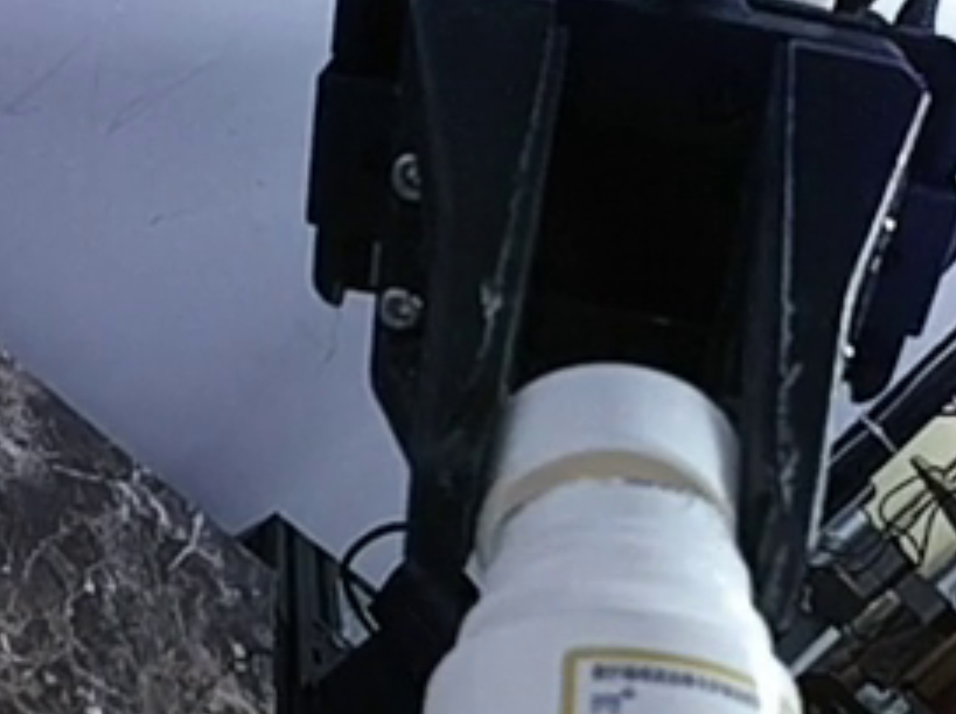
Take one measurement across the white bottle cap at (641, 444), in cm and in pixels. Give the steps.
Physical size ~ 2.4 cm
Edge pixels: (497, 467), (732, 431)
Apparent size = sqrt((732 - 497)**2 + (467 - 431)**2) = 238 px
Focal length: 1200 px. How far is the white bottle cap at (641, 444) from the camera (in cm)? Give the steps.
Distance from the camera = focal length * physical size / apparent size = 1200 * 2.4 / 238 = 12.1 cm
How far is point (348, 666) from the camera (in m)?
0.65
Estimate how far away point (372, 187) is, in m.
0.19
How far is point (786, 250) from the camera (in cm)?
13.7
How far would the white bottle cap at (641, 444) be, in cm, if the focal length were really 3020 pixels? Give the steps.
Distance from the camera = focal length * physical size / apparent size = 3020 * 2.4 / 238 = 30.5 cm
